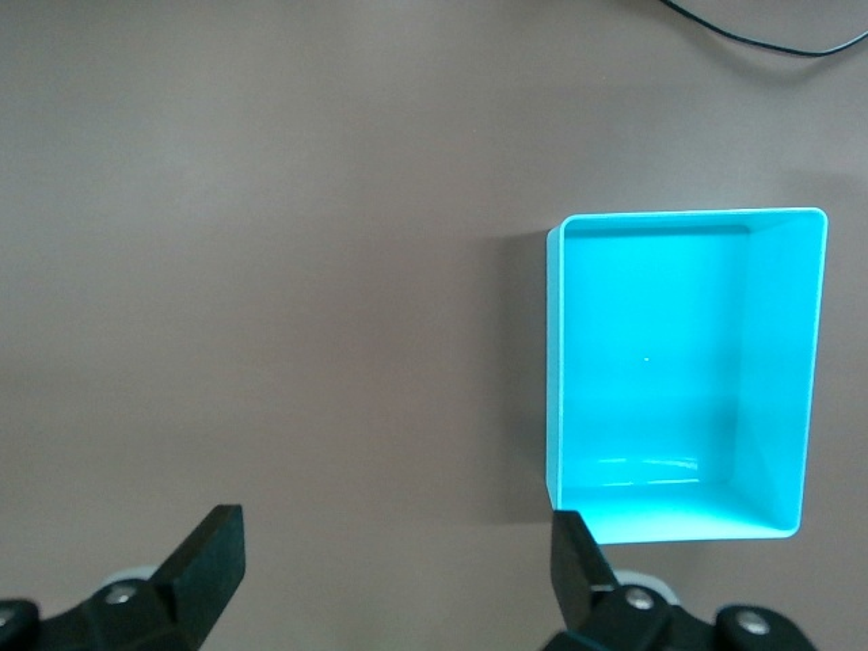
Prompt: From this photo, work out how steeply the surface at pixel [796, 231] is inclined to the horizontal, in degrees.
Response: 83°

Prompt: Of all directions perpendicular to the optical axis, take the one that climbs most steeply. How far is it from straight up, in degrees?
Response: 81°

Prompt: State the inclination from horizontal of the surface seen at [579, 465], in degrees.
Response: 0°

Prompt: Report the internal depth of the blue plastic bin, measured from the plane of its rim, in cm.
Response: 9.2 cm

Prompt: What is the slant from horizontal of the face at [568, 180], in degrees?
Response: 0°

